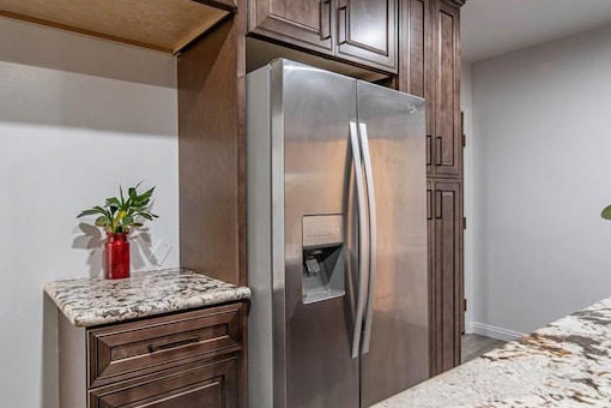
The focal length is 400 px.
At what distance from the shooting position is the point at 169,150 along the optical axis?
1.95 m

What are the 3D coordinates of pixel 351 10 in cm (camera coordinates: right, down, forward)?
(23, -96, 193)

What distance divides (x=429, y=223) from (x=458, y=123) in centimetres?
71

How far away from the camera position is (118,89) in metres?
1.82

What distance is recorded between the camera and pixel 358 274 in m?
1.65

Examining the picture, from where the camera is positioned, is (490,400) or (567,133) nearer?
(490,400)

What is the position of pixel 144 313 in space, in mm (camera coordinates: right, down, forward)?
(-507, 345, 1268)

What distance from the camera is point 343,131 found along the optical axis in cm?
160

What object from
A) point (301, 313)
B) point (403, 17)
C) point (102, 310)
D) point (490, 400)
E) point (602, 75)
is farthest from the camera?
point (602, 75)

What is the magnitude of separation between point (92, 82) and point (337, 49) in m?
1.12

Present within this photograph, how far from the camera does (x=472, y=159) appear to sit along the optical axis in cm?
385

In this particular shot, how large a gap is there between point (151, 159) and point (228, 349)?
975 mm

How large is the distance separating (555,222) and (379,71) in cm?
226

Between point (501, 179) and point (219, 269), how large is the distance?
2.99 m

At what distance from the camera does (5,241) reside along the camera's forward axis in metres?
1.57

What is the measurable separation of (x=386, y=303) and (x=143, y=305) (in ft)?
3.35

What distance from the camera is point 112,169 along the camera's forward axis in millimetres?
1806

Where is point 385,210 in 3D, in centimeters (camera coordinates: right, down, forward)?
(36, 3, 179)

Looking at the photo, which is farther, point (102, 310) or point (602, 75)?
point (602, 75)

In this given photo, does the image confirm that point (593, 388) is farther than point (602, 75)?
No

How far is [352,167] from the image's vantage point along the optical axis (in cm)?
162

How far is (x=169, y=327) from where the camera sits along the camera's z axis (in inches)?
52.7

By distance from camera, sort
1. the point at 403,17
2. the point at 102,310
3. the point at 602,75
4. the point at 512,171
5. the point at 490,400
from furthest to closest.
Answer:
the point at 512,171 > the point at 602,75 > the point at 403,17 > the point at 102,310 > the point at 490,400
